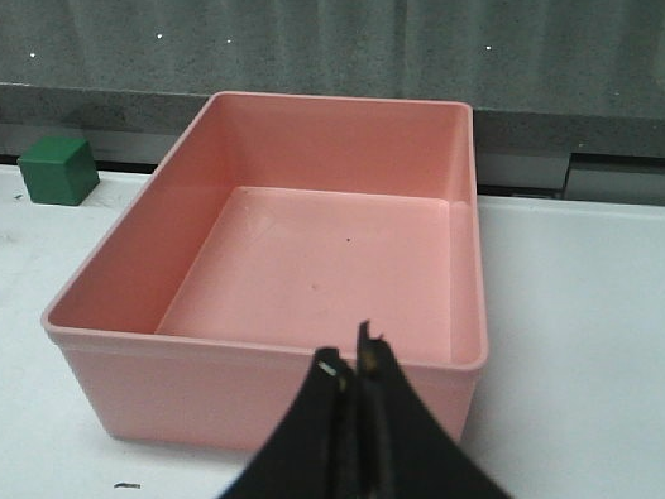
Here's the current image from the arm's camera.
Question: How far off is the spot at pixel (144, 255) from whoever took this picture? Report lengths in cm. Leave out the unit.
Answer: 44.3

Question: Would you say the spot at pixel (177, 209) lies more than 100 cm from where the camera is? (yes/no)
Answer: no

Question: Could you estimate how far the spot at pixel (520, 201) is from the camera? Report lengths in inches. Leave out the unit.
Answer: 23.7

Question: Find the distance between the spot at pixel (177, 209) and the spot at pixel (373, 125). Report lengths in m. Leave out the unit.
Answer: 0.193

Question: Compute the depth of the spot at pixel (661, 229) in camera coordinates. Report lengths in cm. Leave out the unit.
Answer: 56.3

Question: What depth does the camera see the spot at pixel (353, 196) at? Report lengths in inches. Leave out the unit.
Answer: 24.0

